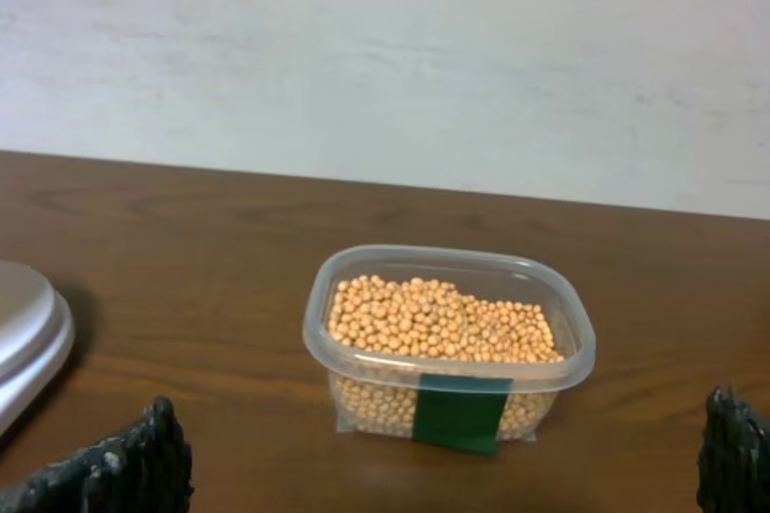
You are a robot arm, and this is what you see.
Looking at the image, does the dark green label sit to the right of the end effector?
A) Yes
B) No
A)

How far ahead of the fingertips is the dark green label, measured along the gripper's pointing direction?
A) 14.6 centimetres
B) 7.8 centimetres
A)

